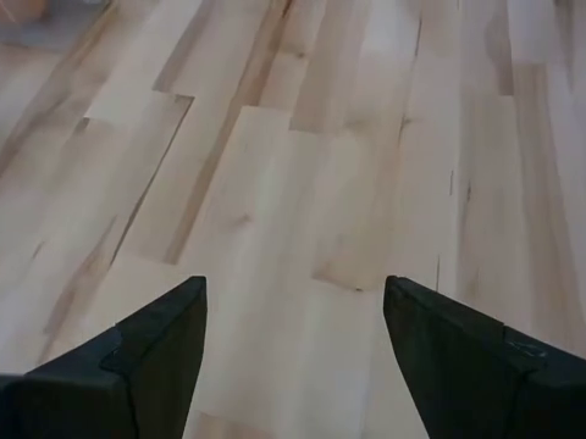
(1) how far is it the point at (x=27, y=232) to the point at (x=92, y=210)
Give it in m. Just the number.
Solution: 0.047
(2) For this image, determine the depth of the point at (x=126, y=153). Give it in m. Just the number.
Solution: 0.305
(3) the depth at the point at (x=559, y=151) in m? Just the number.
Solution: 0.316
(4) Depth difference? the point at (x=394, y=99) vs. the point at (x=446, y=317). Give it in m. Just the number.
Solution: 0.261
